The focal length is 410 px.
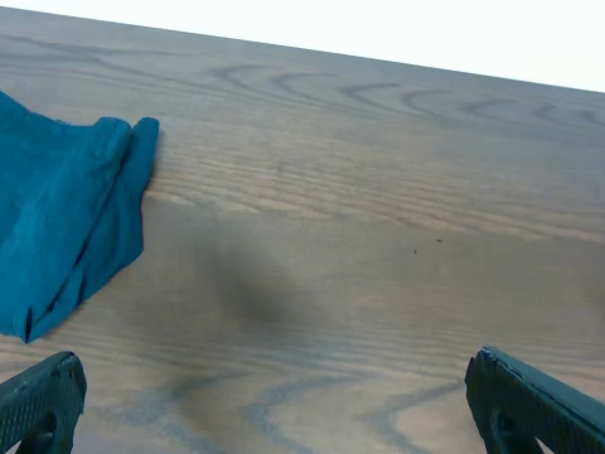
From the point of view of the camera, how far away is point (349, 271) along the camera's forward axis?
449 millimetres

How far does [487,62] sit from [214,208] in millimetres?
543

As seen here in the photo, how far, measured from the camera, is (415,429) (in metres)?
0.369

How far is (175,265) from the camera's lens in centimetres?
41.1

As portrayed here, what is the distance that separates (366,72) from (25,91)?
1.620 feet

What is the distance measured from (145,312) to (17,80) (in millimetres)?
384

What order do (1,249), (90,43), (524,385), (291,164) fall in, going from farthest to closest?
(90,43) > (291,164) > (1,249) > (524,385)

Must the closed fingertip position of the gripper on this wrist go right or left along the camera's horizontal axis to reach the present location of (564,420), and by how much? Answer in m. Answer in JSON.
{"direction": "right", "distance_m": 0.049}

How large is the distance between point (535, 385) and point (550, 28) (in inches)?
29.90

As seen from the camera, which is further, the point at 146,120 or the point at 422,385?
the point at 146,120

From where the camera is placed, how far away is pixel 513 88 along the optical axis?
2.360ft

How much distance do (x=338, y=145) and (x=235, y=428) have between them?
36.9 cm

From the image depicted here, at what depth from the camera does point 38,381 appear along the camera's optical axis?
75 mm

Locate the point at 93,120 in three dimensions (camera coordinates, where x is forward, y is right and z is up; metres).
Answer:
(0.499, -0.264, 0.135)

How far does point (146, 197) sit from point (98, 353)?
177mm

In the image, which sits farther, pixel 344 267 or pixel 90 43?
pixel 90 43

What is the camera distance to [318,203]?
49.3 cm

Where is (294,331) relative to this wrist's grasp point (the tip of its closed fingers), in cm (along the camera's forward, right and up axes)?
(30.3, -0.2, -6.7)

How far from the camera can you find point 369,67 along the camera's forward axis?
0.678m

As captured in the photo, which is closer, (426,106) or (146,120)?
(146,120)

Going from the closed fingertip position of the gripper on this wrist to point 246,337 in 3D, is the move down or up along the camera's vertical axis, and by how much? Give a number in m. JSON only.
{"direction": "down", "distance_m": 0.070}

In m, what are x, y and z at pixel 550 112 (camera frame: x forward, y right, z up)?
(0.700, 0.408, 0.189)

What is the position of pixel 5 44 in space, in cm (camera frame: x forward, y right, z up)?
(54.8, -42.0, 25.8)

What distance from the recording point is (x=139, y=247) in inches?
16.10

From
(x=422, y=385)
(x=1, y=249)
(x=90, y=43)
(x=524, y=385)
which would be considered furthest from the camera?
(x=90, y=43)

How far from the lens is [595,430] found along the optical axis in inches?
2.53

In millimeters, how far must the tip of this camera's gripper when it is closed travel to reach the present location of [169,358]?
298
